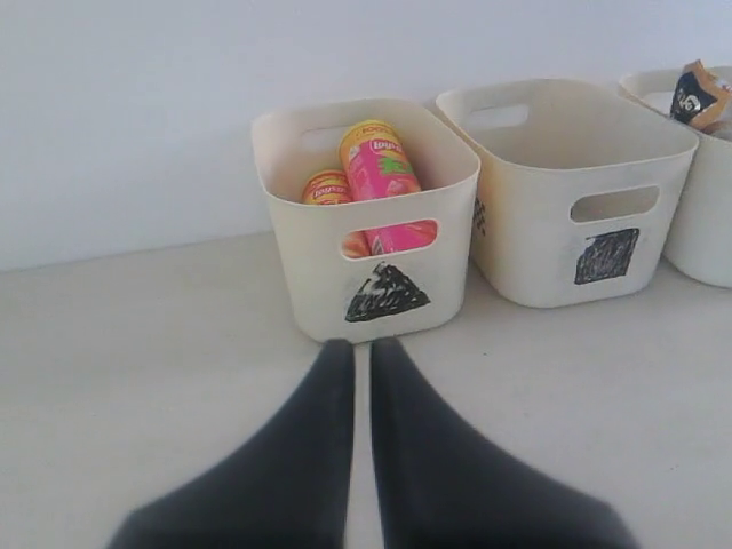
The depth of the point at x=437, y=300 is 19 in.
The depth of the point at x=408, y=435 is 3 in.
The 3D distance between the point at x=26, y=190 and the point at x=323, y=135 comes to 13 in.
